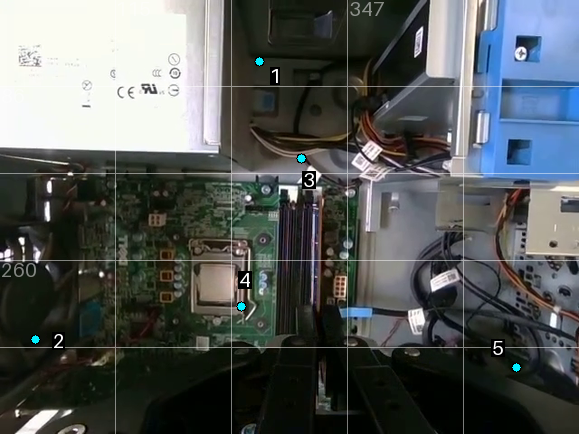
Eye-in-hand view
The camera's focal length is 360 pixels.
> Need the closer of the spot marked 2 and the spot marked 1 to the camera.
The spot marked 2.
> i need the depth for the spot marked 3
313 mm.
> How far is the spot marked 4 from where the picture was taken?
311 mm.
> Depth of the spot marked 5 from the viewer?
281 mm.
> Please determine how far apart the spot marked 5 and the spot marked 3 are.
243 mm.
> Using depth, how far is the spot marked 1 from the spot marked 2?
264 mm.
